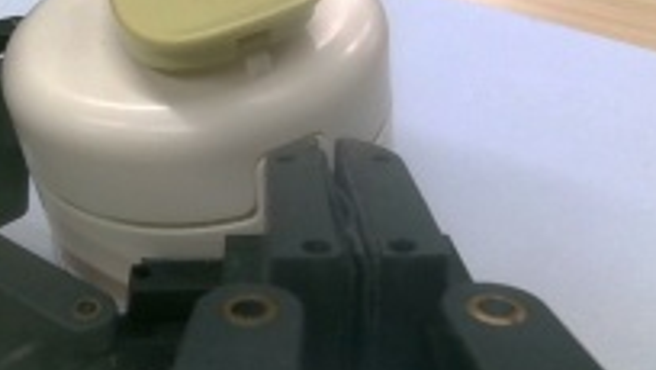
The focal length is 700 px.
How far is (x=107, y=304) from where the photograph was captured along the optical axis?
0.111 meters

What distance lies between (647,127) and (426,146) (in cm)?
8.7

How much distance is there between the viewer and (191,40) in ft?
0.362

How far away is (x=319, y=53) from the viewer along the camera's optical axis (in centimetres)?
12.2

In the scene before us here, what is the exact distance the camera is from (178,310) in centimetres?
9.9

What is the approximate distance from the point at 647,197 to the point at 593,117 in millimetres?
47

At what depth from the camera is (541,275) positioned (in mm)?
232

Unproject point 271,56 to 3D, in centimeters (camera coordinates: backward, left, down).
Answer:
(-12.0, 1.0, -2.2)

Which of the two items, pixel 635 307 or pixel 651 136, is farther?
pixel 651 136

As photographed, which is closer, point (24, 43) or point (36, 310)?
point (36, 310)

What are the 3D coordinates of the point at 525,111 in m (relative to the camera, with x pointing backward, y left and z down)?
(-0.295, -0.081, -0.031)

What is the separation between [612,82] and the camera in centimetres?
30.7

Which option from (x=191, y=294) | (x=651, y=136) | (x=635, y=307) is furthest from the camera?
(x=651, y=136)

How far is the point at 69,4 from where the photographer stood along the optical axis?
141mm

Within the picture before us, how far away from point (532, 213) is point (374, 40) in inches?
5.85

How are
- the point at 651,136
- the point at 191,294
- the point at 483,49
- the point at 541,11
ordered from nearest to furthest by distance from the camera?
the point at 191,294, the point at 651,136, the point at 483,49, the point at 541,11

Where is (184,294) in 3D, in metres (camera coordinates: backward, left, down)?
(-0.099, 0.020, 0.015)

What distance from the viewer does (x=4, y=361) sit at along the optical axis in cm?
10.0

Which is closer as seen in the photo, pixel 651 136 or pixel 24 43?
pixel 24 43

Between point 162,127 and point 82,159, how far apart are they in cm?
1.6

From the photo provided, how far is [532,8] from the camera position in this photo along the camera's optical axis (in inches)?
15.81

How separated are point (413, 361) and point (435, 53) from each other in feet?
0.872

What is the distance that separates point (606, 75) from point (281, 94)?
235mm
